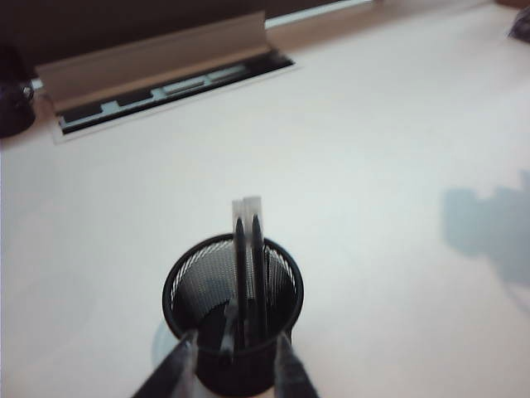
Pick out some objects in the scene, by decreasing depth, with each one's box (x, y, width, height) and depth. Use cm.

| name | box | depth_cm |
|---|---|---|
| black mesh pen holder | [162, 234, 141, 162] | 29.0 |
| black pen | [252, 215, 15, 126] | 26.8 |
| black pen | [234, 217, 13, 131] | 26.2 |

